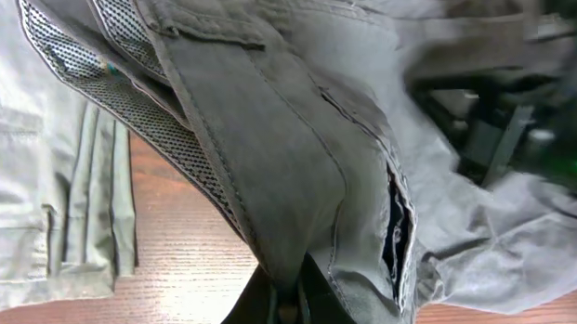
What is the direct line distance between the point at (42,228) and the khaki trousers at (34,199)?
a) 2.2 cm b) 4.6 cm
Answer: a
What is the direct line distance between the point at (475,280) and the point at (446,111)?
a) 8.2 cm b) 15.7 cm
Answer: b
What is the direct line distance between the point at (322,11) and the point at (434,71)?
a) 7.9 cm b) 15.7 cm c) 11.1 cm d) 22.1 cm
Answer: c
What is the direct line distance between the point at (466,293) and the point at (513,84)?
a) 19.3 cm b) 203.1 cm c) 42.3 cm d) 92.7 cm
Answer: a
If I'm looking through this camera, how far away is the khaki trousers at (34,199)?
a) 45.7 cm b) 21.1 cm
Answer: b
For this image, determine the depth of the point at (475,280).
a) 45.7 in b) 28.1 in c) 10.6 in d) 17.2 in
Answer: c
